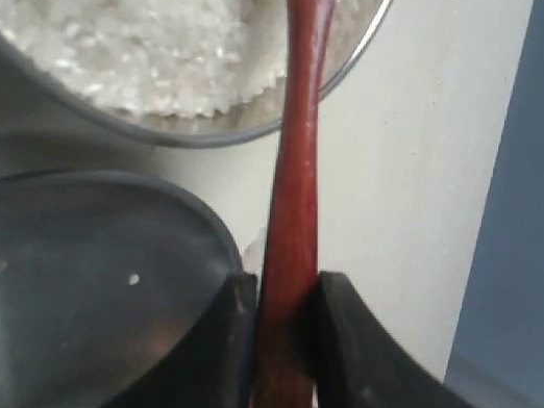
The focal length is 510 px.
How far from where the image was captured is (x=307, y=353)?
4.29 inches

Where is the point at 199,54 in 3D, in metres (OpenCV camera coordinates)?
(-0.016, -0.034, 0.116)

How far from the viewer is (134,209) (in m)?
0.187

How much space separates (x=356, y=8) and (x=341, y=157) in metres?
0.149

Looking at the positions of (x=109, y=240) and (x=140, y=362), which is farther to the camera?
(x=140, y=362)

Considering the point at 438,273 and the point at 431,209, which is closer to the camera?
the point at 431,209

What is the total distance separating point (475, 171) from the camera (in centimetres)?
49.7

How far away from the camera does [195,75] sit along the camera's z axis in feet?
0.385

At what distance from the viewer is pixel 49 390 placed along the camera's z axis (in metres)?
0.202

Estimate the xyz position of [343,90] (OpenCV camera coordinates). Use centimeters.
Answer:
(3.8, -6.1, 27.0)

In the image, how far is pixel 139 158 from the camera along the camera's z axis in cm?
18.9

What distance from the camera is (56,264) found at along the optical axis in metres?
0.180

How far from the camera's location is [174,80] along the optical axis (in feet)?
0.373

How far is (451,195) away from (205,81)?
15.56 inches

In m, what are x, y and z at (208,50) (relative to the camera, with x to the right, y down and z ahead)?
(-0.015, -0.035, 0.117)

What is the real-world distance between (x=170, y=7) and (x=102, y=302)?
13.2 cm

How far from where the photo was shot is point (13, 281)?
0.170 m

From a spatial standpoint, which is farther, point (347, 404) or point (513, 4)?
point (513, 4)

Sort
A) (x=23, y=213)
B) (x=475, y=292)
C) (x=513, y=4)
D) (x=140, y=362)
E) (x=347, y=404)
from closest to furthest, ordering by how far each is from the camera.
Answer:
(x=347, y=404)
(x=23, y=213)
(x=140, y=362)
(x=513, y=4)
(x=475, y=292)

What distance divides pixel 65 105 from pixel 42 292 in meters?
0.106

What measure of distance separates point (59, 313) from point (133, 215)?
4.3cm

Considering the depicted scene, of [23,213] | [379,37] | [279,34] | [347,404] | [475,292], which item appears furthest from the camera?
[475,292]

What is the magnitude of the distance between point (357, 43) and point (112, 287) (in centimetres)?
12.9
